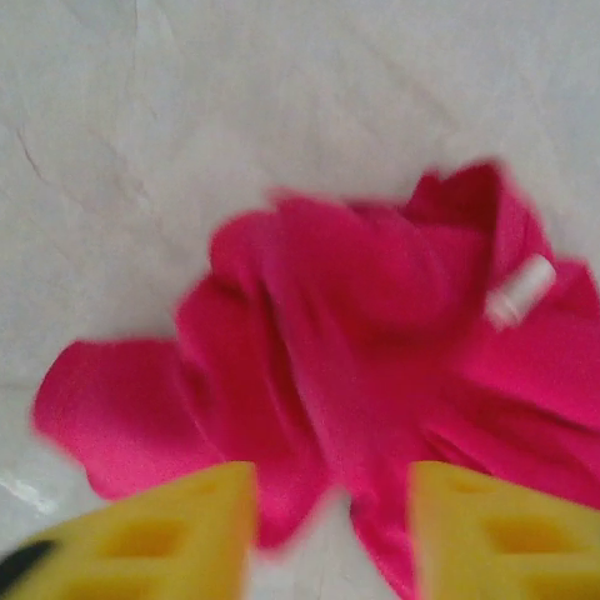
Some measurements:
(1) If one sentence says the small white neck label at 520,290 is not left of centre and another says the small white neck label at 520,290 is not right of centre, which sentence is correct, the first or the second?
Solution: The first.
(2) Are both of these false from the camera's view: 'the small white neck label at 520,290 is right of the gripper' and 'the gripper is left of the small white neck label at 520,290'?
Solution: No.
